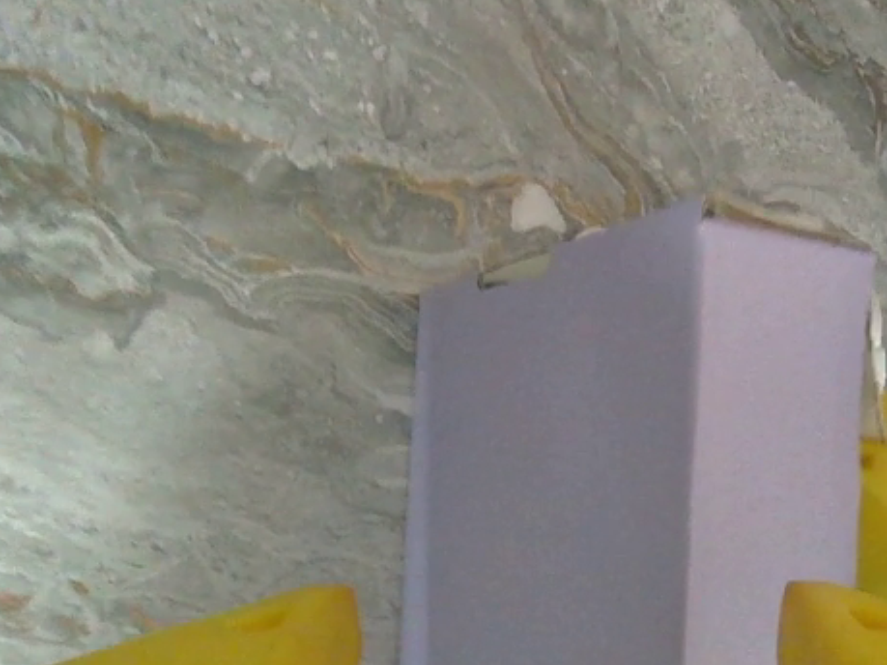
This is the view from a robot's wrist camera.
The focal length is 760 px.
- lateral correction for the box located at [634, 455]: Right
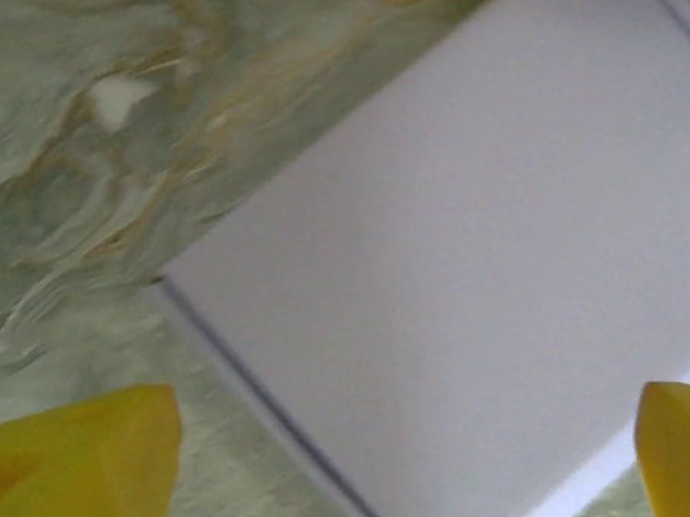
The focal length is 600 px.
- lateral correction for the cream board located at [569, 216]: Right
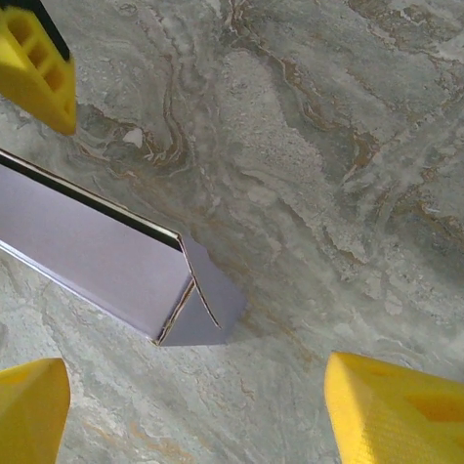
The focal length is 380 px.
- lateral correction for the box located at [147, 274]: Left
